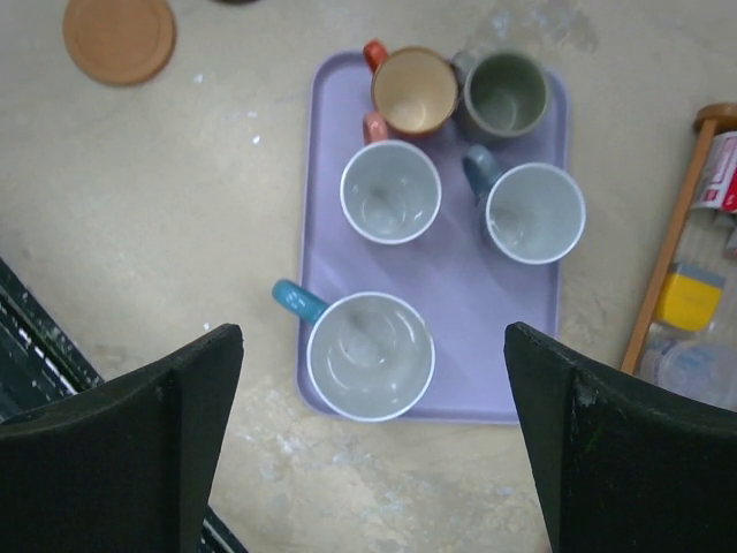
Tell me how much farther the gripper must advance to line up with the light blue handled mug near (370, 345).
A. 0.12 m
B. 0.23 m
A
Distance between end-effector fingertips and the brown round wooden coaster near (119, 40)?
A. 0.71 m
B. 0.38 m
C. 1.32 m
B
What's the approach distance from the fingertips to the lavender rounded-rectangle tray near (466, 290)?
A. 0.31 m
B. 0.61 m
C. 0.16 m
C
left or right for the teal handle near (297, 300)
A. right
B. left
B
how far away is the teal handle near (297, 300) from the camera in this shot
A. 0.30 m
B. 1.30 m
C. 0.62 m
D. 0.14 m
A
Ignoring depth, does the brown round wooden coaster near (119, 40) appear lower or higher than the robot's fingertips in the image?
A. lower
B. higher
B
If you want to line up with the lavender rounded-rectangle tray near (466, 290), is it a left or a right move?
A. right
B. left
A
